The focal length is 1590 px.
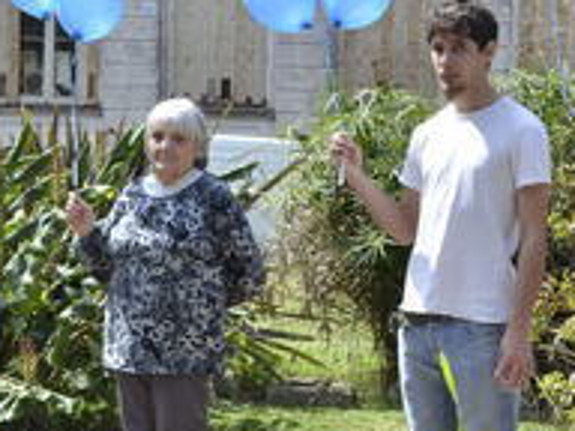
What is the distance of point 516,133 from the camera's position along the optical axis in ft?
14.4

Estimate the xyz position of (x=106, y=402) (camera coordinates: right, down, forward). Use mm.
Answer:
(-788, 812, 6901)

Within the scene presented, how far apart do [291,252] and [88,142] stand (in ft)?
4.83

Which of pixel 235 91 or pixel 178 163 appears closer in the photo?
pixel 178 163

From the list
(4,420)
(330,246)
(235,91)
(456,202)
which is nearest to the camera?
(456,202)

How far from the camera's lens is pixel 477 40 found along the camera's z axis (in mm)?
4465

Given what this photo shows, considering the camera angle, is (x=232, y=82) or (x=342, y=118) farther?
(x=232, y=82)

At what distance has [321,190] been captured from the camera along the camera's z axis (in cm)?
815

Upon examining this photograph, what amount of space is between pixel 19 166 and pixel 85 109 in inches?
439

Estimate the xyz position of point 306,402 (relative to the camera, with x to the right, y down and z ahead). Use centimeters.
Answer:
(9, 94, 801)

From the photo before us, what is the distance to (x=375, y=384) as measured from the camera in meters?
8.32

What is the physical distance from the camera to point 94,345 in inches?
265

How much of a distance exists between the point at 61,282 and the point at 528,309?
3044mm

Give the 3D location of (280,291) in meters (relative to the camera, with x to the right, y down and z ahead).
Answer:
(-0.04, 0.40, 8.28)

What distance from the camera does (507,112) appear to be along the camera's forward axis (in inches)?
174

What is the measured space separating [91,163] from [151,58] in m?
11.2

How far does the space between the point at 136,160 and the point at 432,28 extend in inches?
116

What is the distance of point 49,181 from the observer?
715 centimetres

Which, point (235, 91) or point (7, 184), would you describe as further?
point (235, 91)

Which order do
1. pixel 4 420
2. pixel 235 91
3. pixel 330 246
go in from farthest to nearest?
pixel 235 91 → pixel 330 246 → pixel 4 420

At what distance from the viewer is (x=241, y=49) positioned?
724 inches

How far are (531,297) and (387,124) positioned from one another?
403 centimetres

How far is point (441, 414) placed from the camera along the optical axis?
4.53 m
